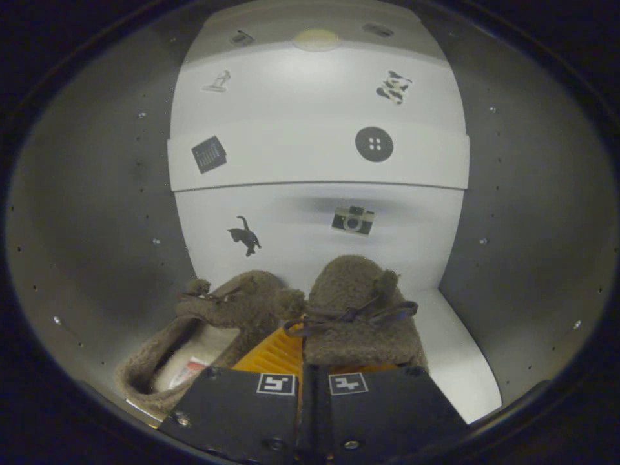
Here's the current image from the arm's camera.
Checking: how far is the spot at (435, 294) from the spot at (435, 121)?
A. 12 cm
B. 25 cm
Answer: B. 25 cm
Checking: how far is the spot at (243, 175) from the spot at (450, 142)?
A. 56 cm
B. 36 cm
C. 23 cm
Answer: C. 23 cm
Checking: how far is the spot at (285, 203) from the spot at (175, 289)?
A. 13 cm
B. 18 cm
Answer: B. 18 cm
